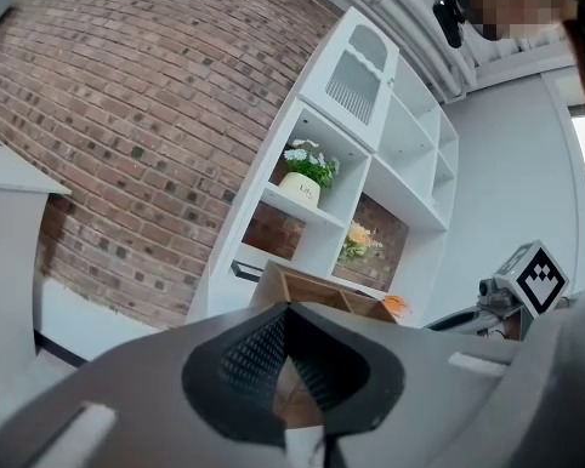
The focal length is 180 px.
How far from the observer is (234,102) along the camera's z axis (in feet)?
2.004

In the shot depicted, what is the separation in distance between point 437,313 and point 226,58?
61.88 inches

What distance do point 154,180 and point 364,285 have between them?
45.88 inches

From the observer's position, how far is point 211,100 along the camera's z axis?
1.870ft

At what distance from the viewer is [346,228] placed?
513 millimetres

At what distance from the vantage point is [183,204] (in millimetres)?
600

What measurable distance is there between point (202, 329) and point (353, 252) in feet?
1.883

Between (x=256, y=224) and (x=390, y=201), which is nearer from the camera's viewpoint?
(x=256, y=224)

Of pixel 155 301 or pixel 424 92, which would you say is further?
pixel 424 92

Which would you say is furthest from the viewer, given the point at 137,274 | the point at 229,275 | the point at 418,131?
the point at 418,131

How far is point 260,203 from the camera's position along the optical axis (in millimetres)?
716

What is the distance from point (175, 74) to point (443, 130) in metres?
1.471

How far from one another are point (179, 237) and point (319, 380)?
0.686m

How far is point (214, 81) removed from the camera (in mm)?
556

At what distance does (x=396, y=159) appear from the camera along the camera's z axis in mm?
909

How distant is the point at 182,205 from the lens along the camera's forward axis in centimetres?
60.0

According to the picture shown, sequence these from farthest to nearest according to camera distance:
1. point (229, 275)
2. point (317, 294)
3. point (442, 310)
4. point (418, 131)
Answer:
point (442, 310) > point (418, 131) > point (229, 275) > point (317, 294)

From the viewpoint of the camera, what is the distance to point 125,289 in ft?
1.773

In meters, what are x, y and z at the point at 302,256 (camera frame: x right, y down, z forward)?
(0.037, 0.080, 0.652)

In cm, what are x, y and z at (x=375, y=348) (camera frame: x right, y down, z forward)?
(2.9, 4.1, 5.7)

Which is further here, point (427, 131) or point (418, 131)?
point (427, 131)

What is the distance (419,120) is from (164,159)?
130.8cm

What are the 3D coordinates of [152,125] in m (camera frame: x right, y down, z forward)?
(-0.516, -0.387, 0.497)
